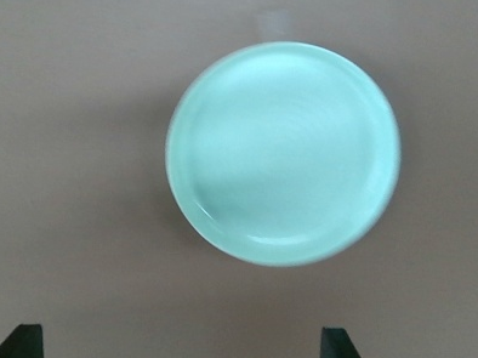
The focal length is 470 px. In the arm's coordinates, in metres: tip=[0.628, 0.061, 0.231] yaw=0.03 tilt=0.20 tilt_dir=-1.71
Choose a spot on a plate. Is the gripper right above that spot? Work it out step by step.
Plate: at (283, 142)
Spot straight below the gripper: (209, 154)
Error right in the image ≈ 0.060 m
Error up in the image ≈ 0.009 m
Image right, in the arm's axes = (cos(yaw), sin(yaw)) = (cos(0.03), sin(0.03)) = (1.000, 0.030)
Image up, in the arm's axes = (-sin(yaw), cos(yaw)) = (-0.030, 1.000)
Move = error right × image right + error up × image up = 0.060 × (1.000, 0.030) + 0.009 × (-0.030, 1.000) = (0.060, 0.011) m
New position = tip + move = (0.628, 0.061) + (0.060, 0.011) = (0.688, 0.072) m
Length of the move = √(0.060² + 0.011²) = 0.061 m
Lined up (within 0.02 m)? 0.061 ≥ 0.02, so no
